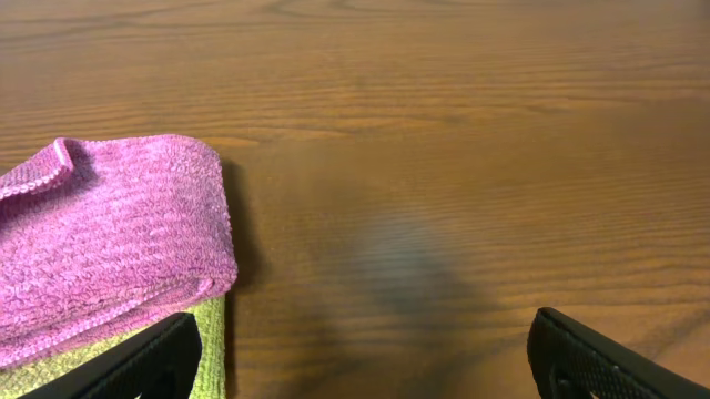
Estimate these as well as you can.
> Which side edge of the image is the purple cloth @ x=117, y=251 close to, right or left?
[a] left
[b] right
[a] left
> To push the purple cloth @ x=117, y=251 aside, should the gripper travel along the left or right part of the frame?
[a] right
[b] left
[b] left
